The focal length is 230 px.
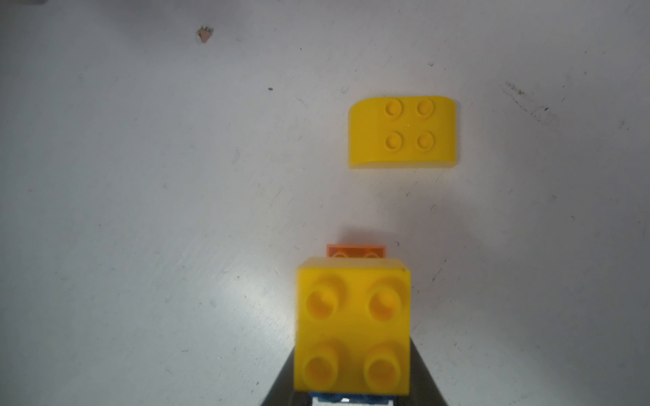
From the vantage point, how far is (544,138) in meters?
0.128

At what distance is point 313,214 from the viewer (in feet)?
0.439

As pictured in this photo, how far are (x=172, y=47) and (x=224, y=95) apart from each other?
44 mm

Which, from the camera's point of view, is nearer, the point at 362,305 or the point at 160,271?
the point at 362,305

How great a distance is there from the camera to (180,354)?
13.7 cm

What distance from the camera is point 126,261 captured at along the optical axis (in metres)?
0.140

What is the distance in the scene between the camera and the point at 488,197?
0.423ft

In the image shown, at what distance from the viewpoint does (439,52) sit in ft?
0.435

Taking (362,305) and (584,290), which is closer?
(362,305)

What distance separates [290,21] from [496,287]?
7.40 inches

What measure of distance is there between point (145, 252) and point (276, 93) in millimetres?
121

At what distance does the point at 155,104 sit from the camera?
0.140m

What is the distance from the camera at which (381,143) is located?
0.372 feet

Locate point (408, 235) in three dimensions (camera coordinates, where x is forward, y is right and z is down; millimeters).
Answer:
(131, 42, 14)

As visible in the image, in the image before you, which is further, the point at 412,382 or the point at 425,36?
the point at 425,36

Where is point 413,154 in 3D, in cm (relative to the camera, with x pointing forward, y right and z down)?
(11.7, 4.0, -2.6)

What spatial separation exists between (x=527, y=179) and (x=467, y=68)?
2.70 inches

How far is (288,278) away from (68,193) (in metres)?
0.147

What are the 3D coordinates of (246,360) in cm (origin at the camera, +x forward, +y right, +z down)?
(13.5, -5.3, 8.4)

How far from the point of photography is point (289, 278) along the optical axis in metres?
0.134

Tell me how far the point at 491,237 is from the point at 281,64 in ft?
0.505
